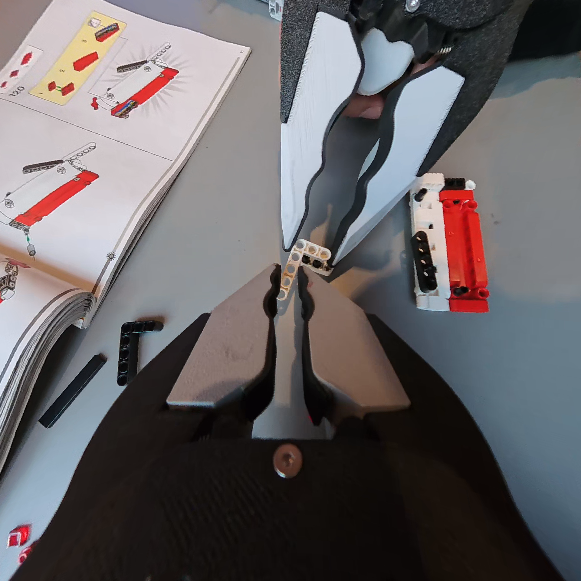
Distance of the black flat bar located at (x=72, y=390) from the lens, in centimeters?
15.3 centimetres
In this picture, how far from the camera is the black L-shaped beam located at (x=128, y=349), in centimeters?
15.5 centimetres
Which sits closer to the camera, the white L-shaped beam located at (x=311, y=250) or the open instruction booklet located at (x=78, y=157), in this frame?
the white L-shaped beam
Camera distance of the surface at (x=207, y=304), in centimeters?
16.9 centimetres
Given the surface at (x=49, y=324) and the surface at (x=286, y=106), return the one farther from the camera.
the surface at (x=49, y=324)
